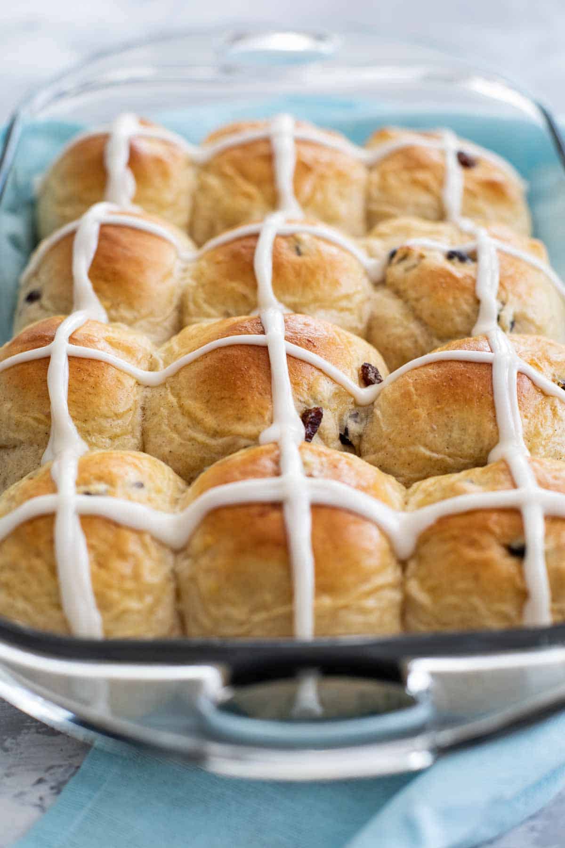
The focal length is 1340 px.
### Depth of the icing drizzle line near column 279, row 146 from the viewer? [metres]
0.506 metres

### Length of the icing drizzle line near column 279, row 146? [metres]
0.174 metres

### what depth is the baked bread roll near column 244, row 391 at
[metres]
0.406 metres

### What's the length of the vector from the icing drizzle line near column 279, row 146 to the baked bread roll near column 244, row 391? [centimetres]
13.8 centimetres

